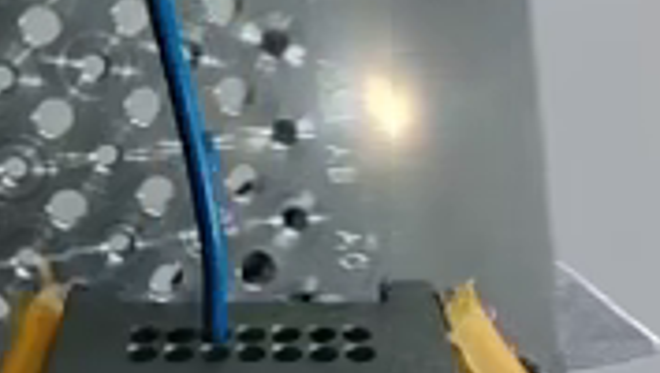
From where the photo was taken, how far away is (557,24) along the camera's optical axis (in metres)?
0.289

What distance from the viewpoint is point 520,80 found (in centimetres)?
26.5

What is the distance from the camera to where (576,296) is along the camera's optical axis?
0.293 m

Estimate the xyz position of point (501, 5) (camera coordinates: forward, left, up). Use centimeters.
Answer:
(26.2, -3.9, 4.2)

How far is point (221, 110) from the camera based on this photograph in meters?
0.247

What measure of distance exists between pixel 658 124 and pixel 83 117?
0.490 ft

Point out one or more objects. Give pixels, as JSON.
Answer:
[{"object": "black rectangular connector block", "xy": [247, 367]}]

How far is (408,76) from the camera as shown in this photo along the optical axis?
0.847 ft

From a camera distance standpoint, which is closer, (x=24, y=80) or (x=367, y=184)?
(x=24, y=80)

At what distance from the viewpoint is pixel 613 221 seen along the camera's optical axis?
0.296 meters

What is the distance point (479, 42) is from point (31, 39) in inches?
3.99

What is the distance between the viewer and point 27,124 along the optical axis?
236 millimetres

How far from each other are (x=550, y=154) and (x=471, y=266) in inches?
1.67

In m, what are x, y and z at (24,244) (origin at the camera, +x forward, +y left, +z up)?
(0.238, 0.066, -0.013)

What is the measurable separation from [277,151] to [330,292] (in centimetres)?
3.5

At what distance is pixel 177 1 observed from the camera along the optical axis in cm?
24.2
